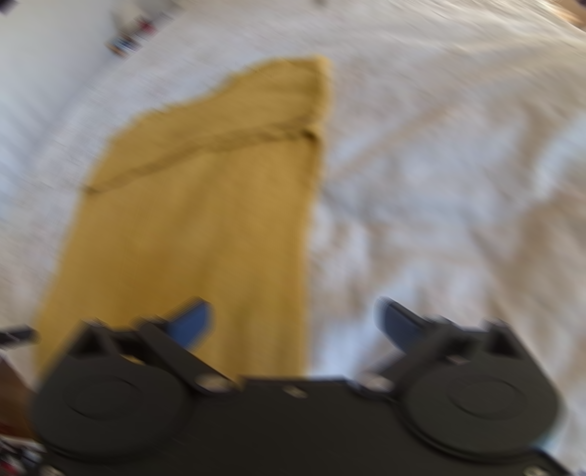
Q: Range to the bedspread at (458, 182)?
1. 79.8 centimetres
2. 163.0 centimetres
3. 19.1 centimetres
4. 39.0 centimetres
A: 3
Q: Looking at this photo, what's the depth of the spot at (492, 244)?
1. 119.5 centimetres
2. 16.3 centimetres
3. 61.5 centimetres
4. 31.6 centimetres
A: 2
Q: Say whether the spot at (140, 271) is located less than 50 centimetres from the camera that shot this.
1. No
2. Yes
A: 2
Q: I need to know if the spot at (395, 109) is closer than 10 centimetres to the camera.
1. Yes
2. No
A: 2
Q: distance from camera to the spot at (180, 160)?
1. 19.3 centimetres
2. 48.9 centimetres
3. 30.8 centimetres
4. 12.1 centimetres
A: 3
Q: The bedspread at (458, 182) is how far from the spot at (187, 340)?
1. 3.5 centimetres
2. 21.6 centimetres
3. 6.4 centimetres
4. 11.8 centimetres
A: 2
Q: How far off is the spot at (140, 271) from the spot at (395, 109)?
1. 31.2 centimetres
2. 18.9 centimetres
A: 1
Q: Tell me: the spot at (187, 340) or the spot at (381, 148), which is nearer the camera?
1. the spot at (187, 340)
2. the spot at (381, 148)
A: 1
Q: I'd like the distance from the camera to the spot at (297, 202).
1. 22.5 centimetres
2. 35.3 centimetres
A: 1
